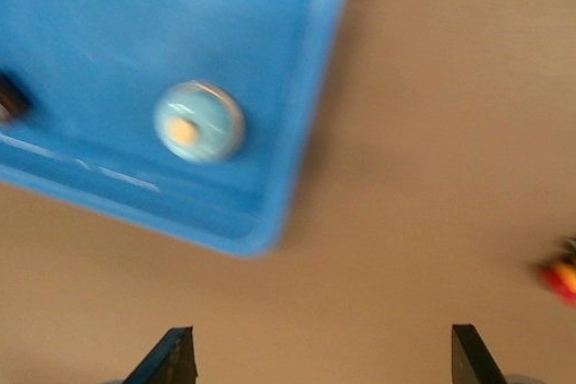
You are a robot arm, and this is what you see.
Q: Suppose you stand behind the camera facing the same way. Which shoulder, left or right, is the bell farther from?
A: Right
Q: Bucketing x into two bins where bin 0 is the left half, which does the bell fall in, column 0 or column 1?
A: Column 0
